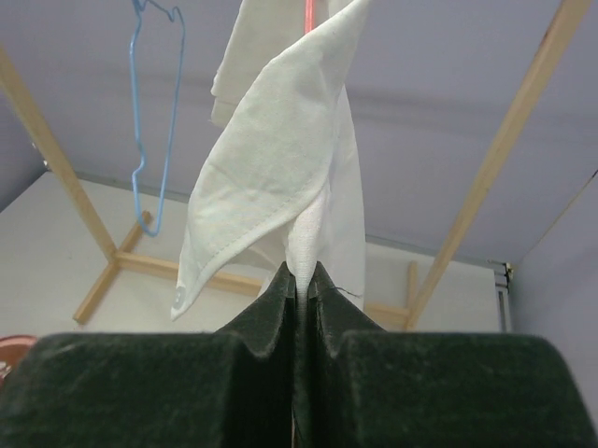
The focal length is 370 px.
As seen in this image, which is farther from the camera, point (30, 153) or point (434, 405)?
point (30, 153)

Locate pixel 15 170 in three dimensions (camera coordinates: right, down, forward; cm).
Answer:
(-71.2, -14.4, 88.9)

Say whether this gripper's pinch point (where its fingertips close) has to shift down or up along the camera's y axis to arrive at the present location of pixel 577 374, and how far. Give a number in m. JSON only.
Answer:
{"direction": "down", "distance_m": 0.196}

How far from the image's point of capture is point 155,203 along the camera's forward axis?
34.54 inches

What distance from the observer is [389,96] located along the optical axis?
60.9cm

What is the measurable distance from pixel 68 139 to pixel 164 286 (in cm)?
47.6

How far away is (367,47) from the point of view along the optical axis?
56.2 cm

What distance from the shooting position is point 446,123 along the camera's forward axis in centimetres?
61.7

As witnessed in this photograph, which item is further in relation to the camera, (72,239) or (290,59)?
(72,239)

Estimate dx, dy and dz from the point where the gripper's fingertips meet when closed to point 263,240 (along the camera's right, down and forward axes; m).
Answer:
(-0.015, -0.012, -0.013)

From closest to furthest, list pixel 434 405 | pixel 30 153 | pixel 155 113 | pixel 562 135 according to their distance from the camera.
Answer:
pixel 434 405
pixel 562 135
pixel 155 113
pixel 30 153

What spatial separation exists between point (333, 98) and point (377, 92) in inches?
20.65

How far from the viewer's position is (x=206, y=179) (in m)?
0.140

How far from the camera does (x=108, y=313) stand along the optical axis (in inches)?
26.98

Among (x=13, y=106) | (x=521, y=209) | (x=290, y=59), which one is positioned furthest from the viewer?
(x=521, y=209)

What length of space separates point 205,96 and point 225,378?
74.6 cm

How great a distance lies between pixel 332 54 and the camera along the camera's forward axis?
12.6 centimetres

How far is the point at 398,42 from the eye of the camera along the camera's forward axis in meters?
0.546

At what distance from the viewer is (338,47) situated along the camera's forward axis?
0.128 m

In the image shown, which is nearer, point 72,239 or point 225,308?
point 225,308

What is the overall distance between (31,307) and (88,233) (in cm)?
18.8

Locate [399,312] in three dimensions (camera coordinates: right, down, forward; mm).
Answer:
(170, 151, 662)

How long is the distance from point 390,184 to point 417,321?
0.885ft

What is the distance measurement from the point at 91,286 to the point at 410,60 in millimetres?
715

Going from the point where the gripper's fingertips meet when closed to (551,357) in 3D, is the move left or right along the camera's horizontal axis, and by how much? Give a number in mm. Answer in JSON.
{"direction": "right", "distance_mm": 24}

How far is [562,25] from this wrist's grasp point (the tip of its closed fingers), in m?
0.312

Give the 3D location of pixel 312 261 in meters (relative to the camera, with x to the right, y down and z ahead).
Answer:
(0.002, 0.011, 0.125)
